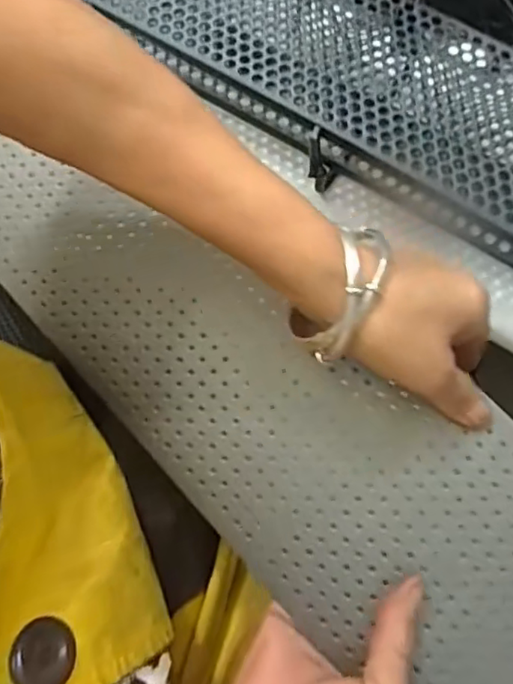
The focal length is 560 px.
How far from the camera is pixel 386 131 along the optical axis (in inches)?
14.41

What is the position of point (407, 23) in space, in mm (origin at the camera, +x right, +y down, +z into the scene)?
(116, -243, 379)

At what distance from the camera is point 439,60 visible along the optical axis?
369mm

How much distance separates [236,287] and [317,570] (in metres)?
0.15

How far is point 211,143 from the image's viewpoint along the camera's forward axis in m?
0.22

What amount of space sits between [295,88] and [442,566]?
30.4 centimetres

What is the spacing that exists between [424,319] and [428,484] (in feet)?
0.32

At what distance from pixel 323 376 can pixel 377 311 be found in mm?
75

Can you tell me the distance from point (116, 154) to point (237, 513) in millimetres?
193

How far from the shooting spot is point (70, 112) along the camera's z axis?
206mm

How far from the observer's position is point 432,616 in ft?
0.97

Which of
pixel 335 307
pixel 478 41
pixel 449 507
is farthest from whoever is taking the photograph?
pixel 478 41

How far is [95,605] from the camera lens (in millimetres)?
275

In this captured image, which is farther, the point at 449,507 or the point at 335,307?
the point at 449,507

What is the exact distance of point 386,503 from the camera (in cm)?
29.9

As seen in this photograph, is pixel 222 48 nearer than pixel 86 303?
No

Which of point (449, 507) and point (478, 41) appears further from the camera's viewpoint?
point (478, 41)

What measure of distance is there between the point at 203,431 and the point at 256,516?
0.165 feet

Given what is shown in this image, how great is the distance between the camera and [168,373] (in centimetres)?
32.0

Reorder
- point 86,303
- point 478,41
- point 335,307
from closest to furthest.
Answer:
point 335,307 → point 86,303 → point 478,41

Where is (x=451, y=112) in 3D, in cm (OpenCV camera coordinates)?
(13.8, -16.2, 35.9)

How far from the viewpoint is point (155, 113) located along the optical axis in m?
0.21

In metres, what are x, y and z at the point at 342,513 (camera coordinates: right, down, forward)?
(0.046, 0.081, 0.304)
